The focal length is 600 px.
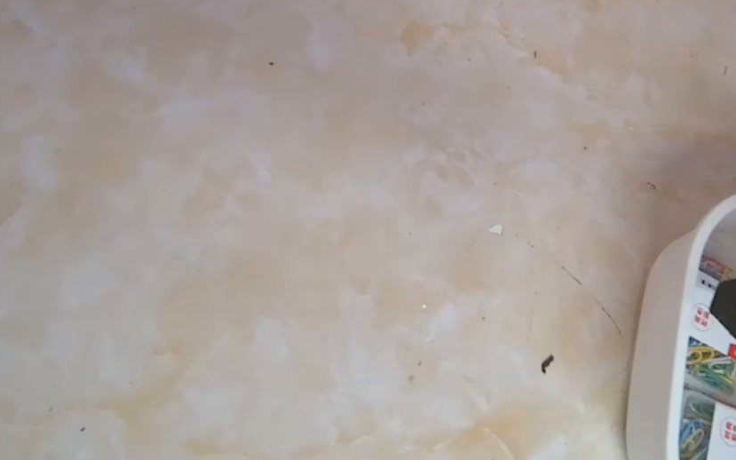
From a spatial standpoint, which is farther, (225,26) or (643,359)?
(225,26)

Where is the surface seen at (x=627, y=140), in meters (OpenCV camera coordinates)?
(0.153, -0.049, 0.330)

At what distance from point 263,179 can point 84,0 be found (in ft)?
0.394

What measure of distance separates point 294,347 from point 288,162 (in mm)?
86

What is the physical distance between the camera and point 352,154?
0.317 meters

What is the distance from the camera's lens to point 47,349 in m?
0.291

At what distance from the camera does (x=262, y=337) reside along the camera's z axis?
298mm

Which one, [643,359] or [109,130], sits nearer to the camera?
[643,359]

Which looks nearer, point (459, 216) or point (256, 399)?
point (256, 399)

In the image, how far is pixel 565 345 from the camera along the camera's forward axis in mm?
306

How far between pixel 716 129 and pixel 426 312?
0.211 m

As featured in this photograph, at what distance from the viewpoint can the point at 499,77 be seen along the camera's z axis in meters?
0.331

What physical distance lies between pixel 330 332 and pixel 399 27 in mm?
160

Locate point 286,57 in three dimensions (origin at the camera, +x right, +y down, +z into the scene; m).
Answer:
(-0.040, -0.085, 0.324)

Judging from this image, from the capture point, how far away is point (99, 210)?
304 mm

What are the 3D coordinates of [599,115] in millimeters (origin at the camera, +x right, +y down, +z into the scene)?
(137, -63, 332)

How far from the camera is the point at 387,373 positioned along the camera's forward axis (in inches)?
11.72

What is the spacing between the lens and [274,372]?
0.968 feet

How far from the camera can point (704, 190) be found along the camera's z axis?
1.076 feet

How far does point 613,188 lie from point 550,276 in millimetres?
64

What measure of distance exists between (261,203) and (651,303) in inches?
7.97
